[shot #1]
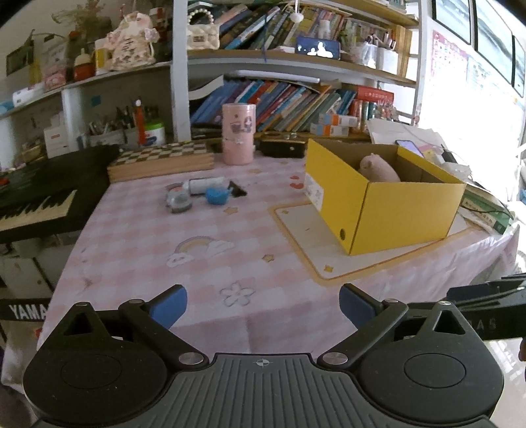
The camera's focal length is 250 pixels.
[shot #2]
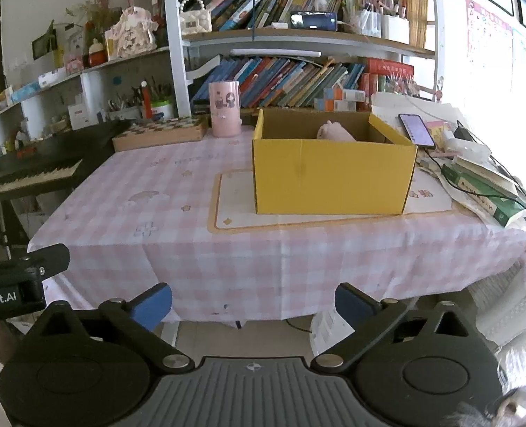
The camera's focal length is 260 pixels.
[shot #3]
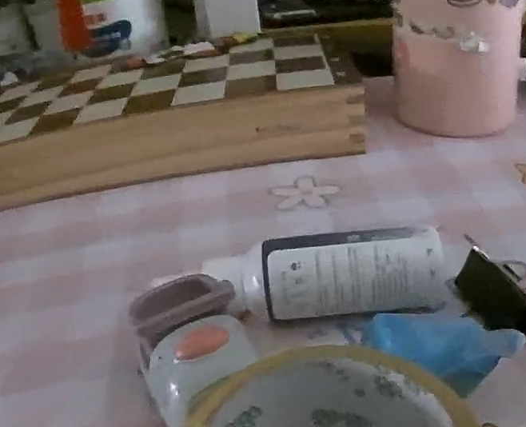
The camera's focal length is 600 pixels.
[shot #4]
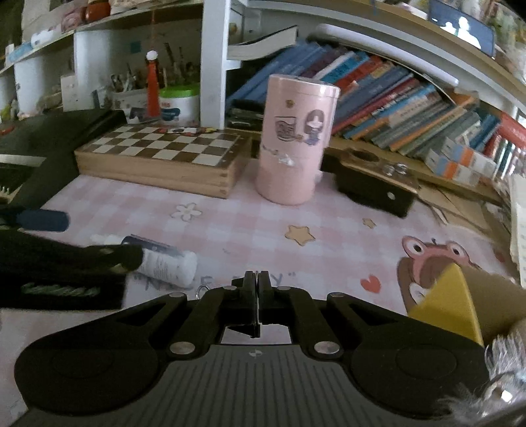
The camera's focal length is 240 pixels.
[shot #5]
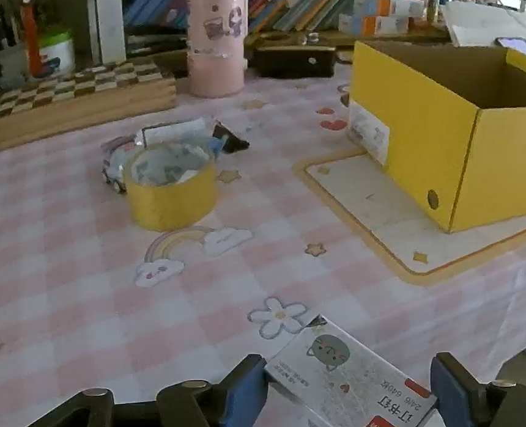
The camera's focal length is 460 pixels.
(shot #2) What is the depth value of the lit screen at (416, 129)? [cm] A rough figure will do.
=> About 62 cm.
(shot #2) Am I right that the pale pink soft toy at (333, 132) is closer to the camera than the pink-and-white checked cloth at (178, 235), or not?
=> Nope.
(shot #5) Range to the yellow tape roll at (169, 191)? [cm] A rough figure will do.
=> About 37 cm.
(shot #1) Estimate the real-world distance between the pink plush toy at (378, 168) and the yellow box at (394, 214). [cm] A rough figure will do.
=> About 17 cm.
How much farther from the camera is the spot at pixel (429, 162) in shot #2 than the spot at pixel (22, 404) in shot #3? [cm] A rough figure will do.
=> 30 cm.
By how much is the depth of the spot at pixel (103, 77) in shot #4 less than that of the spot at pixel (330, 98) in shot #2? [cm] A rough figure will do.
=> 30 cm.
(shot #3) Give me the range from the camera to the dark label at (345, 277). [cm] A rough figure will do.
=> About 22 cm.
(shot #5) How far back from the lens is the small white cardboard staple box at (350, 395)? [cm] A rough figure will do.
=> About 13 cm.
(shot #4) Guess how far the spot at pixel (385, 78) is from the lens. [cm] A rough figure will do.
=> About 37 cm.
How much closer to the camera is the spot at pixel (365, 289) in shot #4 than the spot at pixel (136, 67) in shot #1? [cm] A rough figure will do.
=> 29 cm.
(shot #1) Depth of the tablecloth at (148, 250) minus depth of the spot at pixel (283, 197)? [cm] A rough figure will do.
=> About -15 cm.
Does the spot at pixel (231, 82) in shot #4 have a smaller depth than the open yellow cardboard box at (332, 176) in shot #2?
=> Nope.
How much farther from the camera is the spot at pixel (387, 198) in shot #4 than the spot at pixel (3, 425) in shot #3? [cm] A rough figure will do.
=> 11 cm.
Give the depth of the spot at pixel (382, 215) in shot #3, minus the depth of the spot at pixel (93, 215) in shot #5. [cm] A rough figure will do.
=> -11 cm.
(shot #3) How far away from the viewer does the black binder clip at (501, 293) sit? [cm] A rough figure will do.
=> About 22 cm.
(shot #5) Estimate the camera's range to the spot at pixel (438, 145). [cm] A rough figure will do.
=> About 36 cm.
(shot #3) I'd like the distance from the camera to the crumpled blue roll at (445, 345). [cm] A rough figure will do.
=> About 18 cm.
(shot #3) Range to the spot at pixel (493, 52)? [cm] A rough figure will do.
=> About 34 cm.
